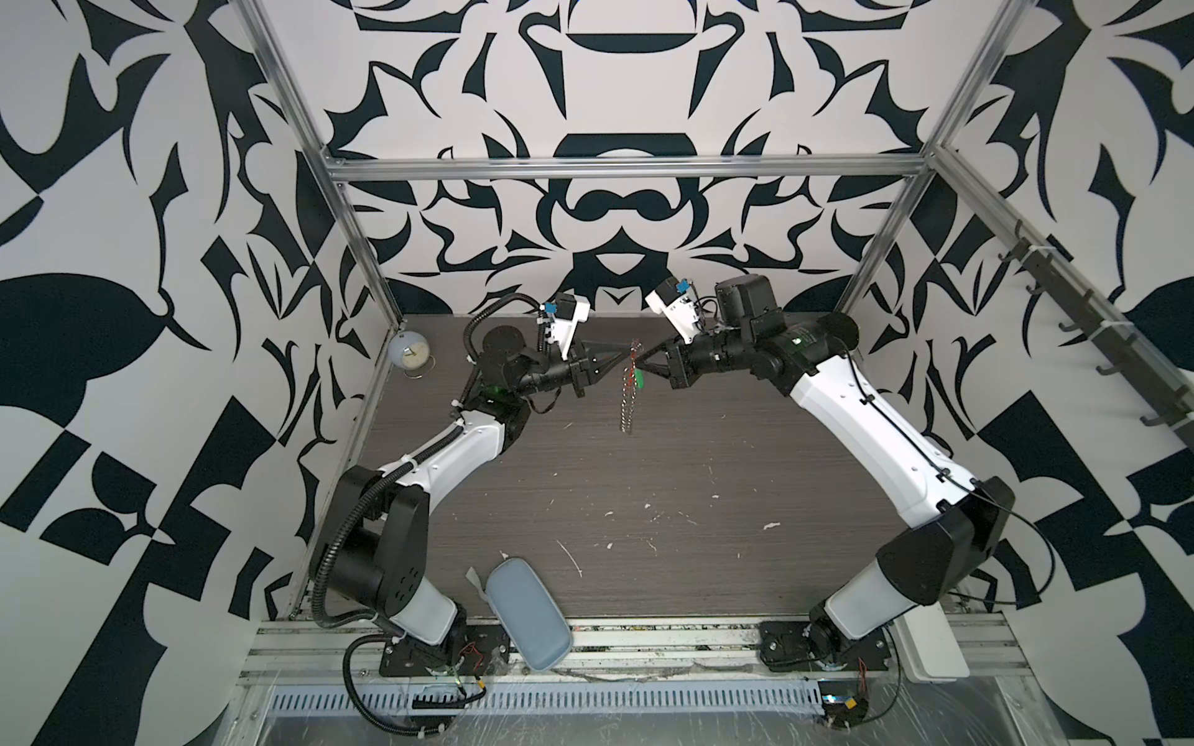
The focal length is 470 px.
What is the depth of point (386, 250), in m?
1.13
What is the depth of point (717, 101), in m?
0.88
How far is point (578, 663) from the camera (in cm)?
74.4
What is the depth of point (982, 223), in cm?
80.1
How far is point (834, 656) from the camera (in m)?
0.68
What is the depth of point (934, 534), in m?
0.42
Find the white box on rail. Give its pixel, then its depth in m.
(930, 651), 0.705 m
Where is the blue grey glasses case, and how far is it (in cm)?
(527, 605), 76.9 cm
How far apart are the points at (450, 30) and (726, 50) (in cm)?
46.8
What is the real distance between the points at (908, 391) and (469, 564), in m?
0.96
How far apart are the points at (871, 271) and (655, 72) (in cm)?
71.0
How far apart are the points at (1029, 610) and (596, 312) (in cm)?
102.6
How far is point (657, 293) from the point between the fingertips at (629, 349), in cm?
11.4
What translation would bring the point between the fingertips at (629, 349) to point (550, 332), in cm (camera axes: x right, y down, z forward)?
-11.8, -2.4, -5.0
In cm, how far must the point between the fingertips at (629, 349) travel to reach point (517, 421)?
20.6
